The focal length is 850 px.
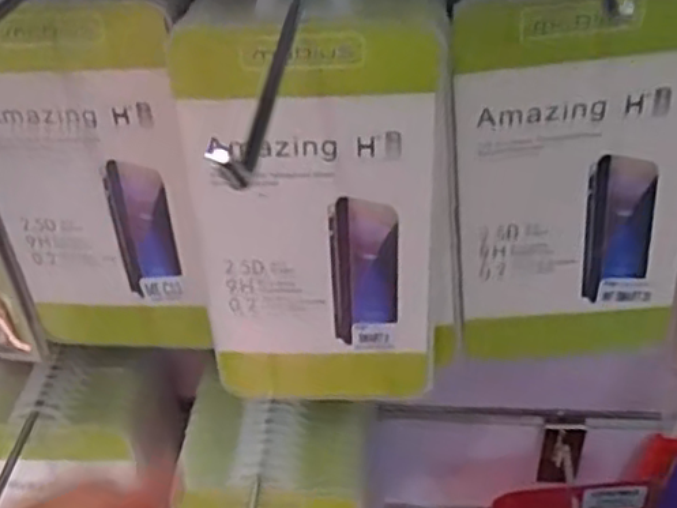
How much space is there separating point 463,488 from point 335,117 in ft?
1.102

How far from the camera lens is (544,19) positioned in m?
0.289

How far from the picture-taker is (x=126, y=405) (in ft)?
1.422

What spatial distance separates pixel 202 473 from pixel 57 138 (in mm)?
170

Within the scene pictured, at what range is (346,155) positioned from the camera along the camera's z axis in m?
0.293

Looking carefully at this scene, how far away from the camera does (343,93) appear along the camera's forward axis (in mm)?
280

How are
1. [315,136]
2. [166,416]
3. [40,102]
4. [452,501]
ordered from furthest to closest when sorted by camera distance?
[452,501] → [166,416] → [40,102] → [315,136]

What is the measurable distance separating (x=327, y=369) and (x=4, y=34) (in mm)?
234

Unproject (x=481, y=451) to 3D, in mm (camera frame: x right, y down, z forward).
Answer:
(89, 122, 525)

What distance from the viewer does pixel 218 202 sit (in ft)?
1.013

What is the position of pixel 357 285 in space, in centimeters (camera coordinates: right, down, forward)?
(0.7, 1.2, 32.9)

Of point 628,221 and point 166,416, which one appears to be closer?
point 628,221

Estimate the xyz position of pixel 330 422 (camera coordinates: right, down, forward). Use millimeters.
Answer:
(-4, 81, 406)

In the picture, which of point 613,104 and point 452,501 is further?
point 452,501

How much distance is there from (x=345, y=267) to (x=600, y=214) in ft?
0.334

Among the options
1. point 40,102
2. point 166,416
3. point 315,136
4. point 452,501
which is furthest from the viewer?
point 452,501

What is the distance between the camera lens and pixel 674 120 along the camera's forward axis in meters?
0.307

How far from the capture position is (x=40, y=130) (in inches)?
12.96

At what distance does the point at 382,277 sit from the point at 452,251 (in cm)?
3.5

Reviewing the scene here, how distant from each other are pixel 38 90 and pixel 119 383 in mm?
176

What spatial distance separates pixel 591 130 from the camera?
0.312 metres

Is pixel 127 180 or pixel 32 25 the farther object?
pixel 127 180

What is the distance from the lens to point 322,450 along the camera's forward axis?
399 millimetres
